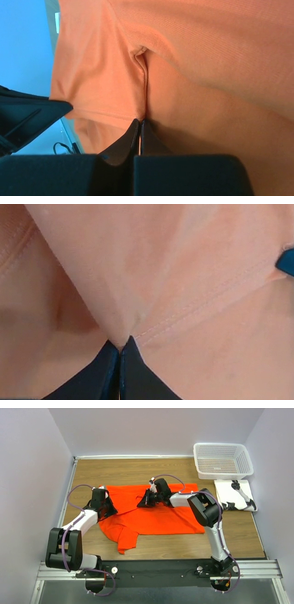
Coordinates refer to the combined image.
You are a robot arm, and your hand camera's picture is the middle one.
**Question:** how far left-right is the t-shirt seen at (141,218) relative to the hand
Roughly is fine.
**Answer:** Maybe 1cm to the right.

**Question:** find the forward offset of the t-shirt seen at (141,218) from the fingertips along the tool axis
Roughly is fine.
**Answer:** The t-shirt seen at (141,218): 5cm.

